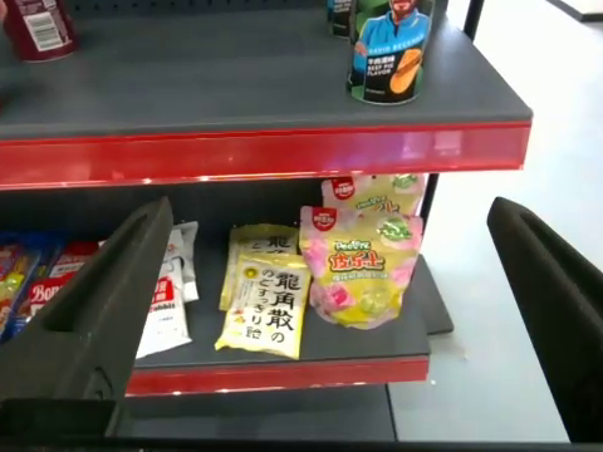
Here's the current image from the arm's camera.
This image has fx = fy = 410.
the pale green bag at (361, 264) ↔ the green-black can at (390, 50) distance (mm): 351
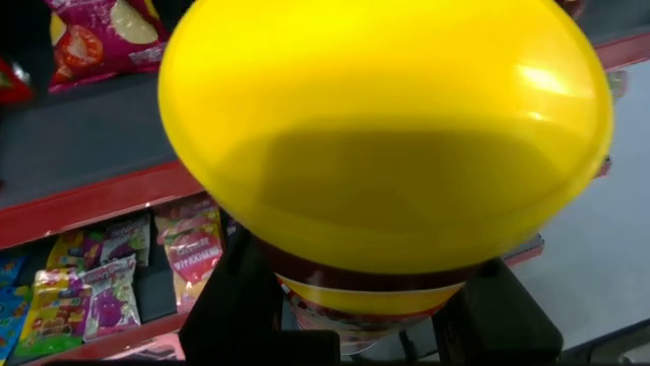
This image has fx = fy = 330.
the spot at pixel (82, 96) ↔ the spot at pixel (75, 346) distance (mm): 521
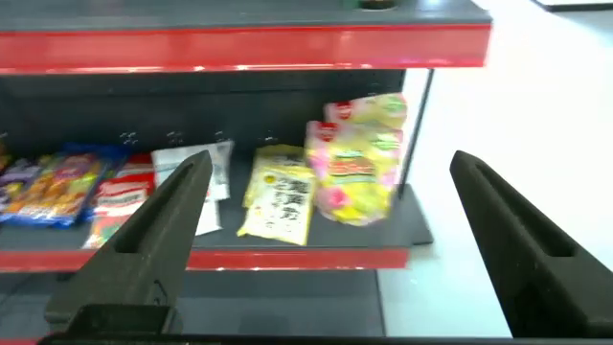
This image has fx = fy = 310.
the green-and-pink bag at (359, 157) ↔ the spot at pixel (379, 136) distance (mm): 51
